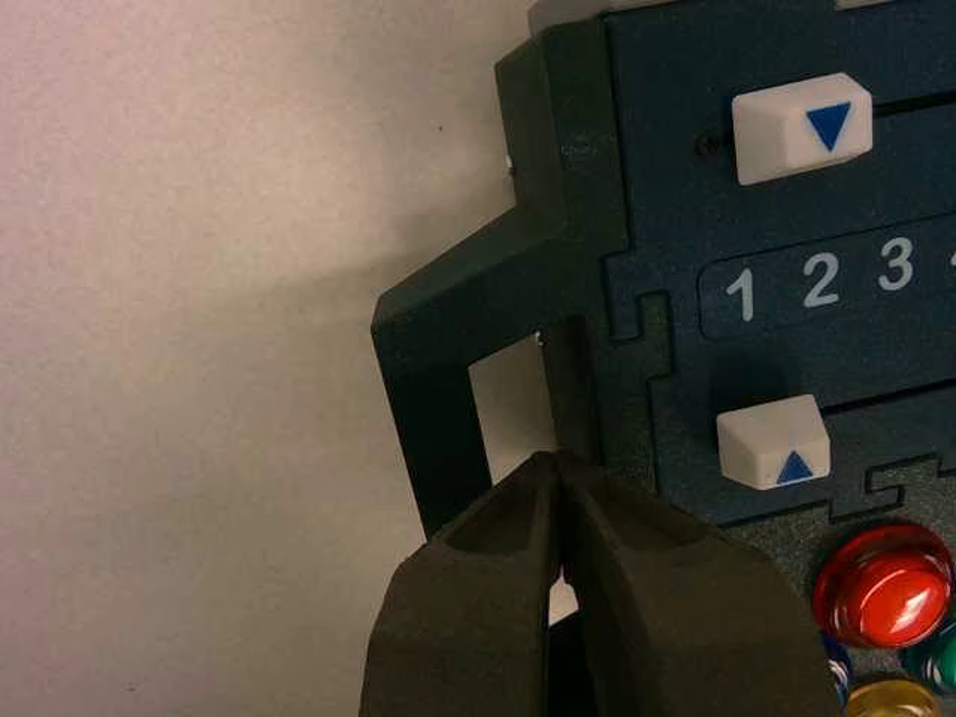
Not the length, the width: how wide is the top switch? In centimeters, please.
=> ~1.3 cm
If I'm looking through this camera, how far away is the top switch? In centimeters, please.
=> ~8.6 cm
